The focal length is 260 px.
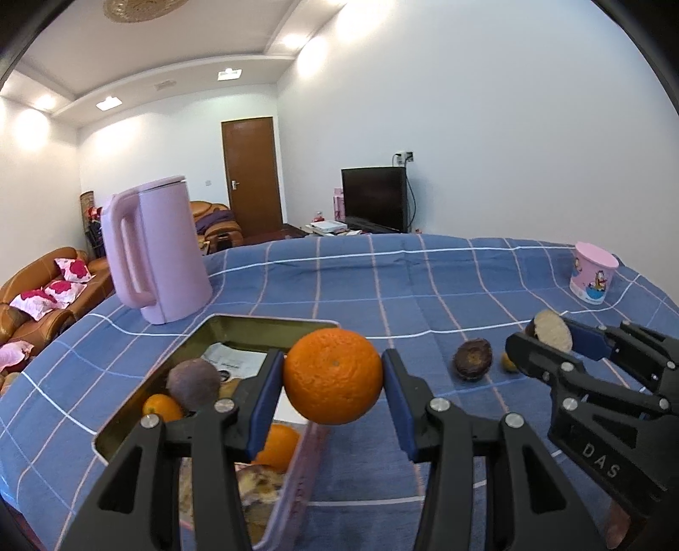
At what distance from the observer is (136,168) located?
9.321 feet

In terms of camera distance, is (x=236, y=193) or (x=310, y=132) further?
(x=236, y=193)

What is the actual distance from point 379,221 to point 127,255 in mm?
1724

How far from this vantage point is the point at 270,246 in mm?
451

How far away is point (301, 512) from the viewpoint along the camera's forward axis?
0.369ft

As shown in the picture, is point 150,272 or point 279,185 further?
point 279,185

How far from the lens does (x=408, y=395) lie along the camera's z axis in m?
0.083

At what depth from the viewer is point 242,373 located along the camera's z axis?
0.793ft

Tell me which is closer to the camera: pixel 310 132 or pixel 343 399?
pixel 343 399

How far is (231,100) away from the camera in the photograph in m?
3.176

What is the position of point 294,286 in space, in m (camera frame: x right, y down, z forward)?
(-0.058, -0.005, 0.406)

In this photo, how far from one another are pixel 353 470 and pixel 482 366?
144 millimetres

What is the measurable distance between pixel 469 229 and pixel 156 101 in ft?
15.179

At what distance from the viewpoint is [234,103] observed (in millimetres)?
3231

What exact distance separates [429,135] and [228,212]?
2.839m

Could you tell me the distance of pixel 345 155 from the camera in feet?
7.326

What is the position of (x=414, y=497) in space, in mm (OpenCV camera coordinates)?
(53, 132, 119)

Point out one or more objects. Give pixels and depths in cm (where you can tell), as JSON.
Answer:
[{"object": "small orange fruit", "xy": [161, 407], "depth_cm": 15.4}, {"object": "dark shrivelled fruit", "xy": [472, 364], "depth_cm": 20.4}, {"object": "dark purple fruit", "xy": [193, 381], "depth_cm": 17.8}, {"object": "open pink tin", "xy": [263, 324], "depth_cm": 25.6}, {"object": "tall pink kettle", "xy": [156, 250], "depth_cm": 30.5}, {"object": "small yellow fruit", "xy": [507, 362]}]
